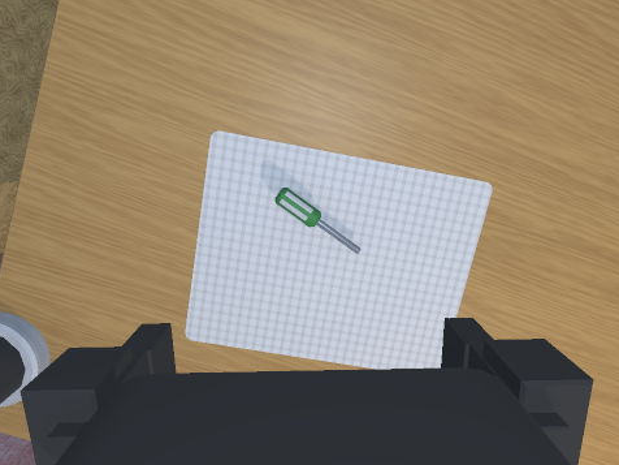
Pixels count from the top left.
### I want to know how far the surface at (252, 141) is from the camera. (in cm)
32.4 cm.

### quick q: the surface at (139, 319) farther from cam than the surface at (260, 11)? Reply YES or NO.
YES.

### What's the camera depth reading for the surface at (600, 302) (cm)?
36.5 cm.

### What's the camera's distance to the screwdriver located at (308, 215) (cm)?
32.1 cm.

